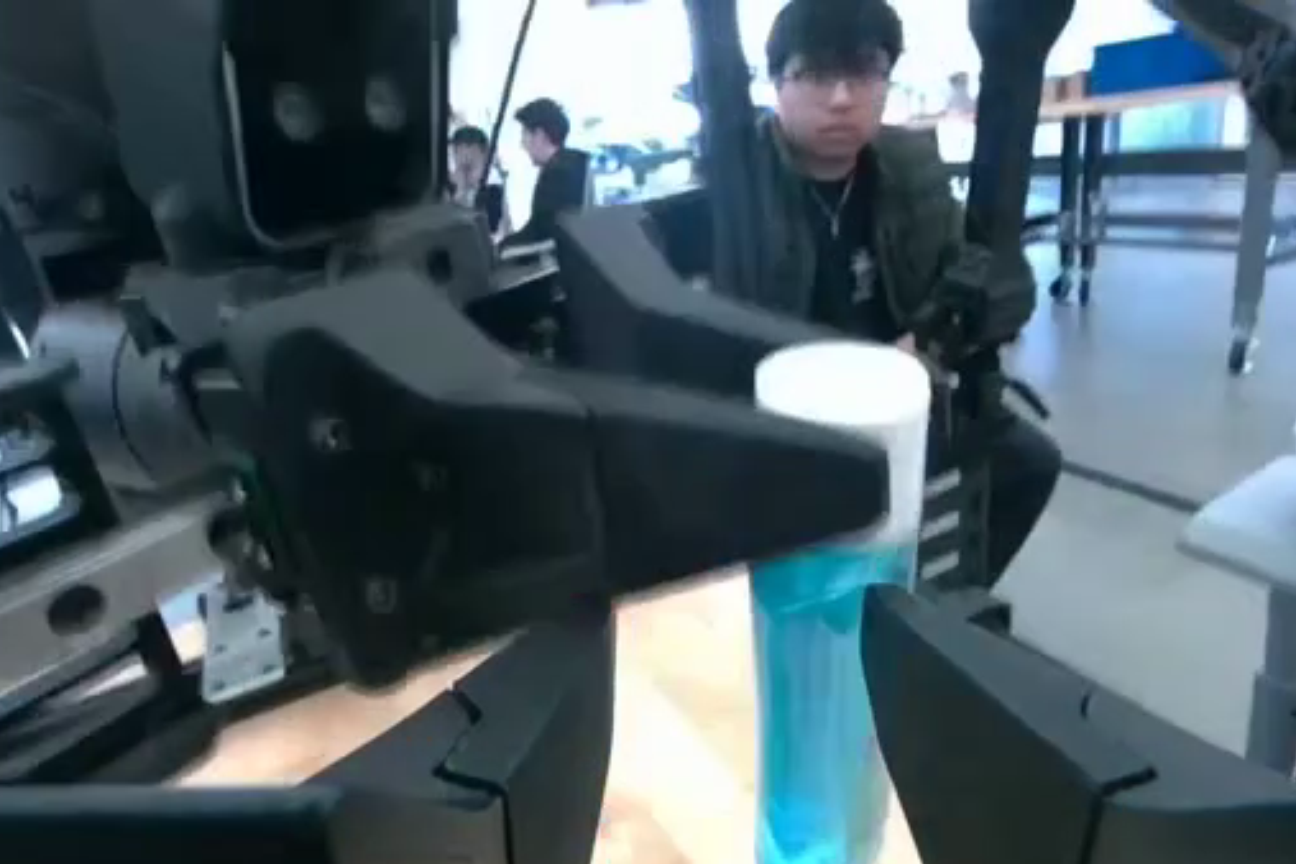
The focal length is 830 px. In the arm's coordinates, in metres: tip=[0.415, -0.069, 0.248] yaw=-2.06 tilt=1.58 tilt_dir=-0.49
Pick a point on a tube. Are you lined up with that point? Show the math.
Tube: pixel (826, 691)
Spot straight below the gripper: (734, 612)
Error right in the picture ≈ 0.010 m
Error up in the picture ≈ 0.001 m
Picture right, in the arm's axes = (cos(yaw), sin(yaw)) = (cos(-2.06), sin(-2.06)) = (-0.470, -0.883)
Picture up, in the arm's axes = (-sin(yaw), cos(yaw)) = (0.883, -0.470)
Move = error right × picture right + error up × picture up = 0.010 × (-0.470, -0.883) + 0.001 × (0.883, -0.470) = (-0.004, -0.009) m
Goal = tip + move = (0.415, -0.069) + (-0.004, -0.009) = (0.411, -0.078) m
Distance to move = √((-0.004)² + (-0.009)²) = 0.010 m
Lined up (within 0.02 m)? 0.010 < 0.02, so yes
